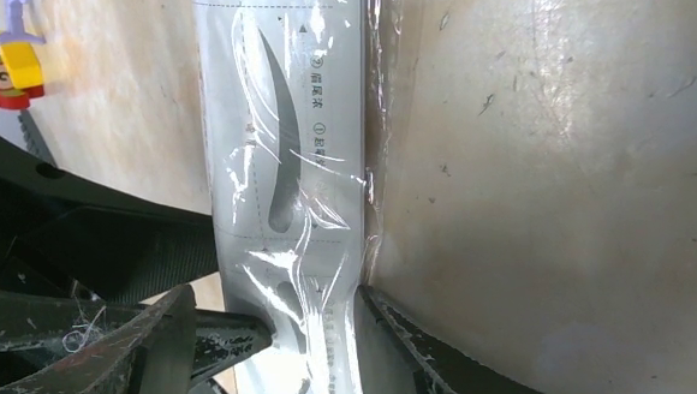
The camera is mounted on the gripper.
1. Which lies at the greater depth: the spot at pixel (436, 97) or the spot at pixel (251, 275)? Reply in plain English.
For the spot at pixel (436, 97) versus the spot at pixel (251, 275), the deeper object is the spot at pixel (251, 275).
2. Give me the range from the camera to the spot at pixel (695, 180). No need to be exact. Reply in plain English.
The distance between the lens and the spot at pixel (695, 180) is 8 centimeters.
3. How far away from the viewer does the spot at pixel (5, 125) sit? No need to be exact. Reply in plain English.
The z-distance from the camera to the spot at pixel (5, 125) is 65 centimeters.
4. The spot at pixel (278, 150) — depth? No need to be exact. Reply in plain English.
The scene depth at the spot at pixel (278, 150) is 13 centimeters.
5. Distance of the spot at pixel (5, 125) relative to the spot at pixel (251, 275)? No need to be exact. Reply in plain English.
Going straight from the spot at pixel (251, 275) to the spot at pixel (5, 125) covers 67 centimeters.
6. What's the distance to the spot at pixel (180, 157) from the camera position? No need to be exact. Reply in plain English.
The camera's distance to the spot at pixel (180, 157) comes out to 24 centimeters.
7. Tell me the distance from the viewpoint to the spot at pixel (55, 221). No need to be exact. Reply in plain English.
From the lens, the spot at pixel (55, 221) is about 17 centimeters away.
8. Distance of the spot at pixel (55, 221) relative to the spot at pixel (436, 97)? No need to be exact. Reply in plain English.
The Euclidean distance from the spot at pixel (436, 97) to the spot at pixel (55, 221) measures 14 centimeters.
